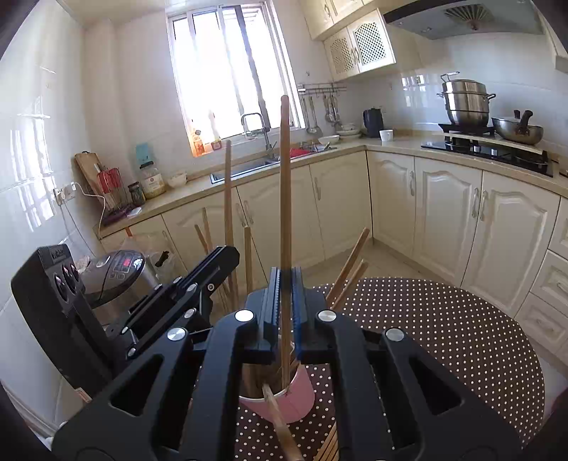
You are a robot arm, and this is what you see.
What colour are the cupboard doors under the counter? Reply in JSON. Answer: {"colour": "cream"}
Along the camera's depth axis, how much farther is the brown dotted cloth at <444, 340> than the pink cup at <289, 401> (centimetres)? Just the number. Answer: 6.6
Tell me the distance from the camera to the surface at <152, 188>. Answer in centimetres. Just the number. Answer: 127.5
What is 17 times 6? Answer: It's 102
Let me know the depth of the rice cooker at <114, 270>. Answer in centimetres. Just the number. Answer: 47.4
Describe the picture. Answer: A black robot gripper is over a pink container of wooden sticks on a table in a kitchen with a window, a sink and a stove.
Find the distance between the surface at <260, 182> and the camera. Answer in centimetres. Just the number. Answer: 114.9
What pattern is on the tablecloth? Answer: The tablecloth is dark with small light dots all over it.
